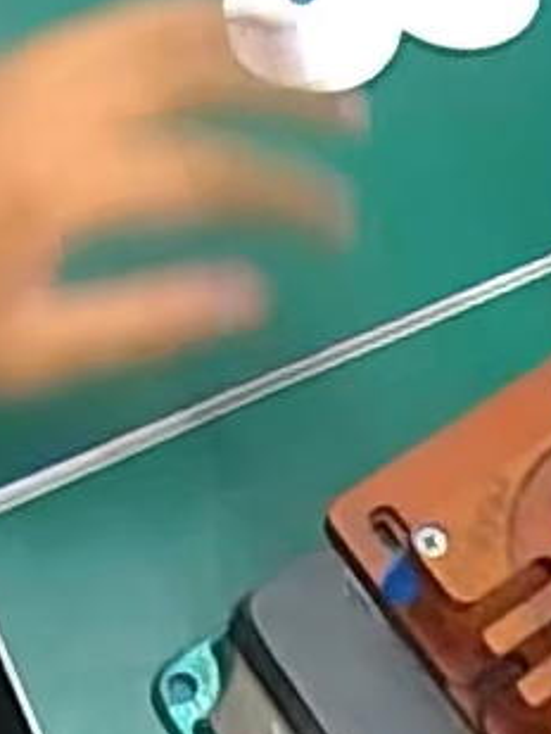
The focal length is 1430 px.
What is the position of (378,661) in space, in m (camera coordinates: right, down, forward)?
(0.025, 0.071, 0.364)

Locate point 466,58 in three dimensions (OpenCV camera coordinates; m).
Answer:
(0.068, -0.110, 0.512)

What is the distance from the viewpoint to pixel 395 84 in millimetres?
501

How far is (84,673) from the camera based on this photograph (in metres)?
0.421

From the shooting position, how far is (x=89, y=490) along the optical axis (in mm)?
435

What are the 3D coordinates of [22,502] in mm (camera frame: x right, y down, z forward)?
(-75, 40, 426)

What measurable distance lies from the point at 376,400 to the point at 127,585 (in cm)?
9.9

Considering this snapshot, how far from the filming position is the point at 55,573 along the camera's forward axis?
0.427 metres

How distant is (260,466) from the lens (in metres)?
0.450

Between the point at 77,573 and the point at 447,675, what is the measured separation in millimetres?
125

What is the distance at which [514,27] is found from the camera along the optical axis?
20.59 inches

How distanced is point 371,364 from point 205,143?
0.119 m

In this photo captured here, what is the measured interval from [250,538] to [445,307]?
9.8 centimetres

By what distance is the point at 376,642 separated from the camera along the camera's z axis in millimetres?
364

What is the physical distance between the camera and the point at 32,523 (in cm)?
42.7

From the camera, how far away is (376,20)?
0.510 meters
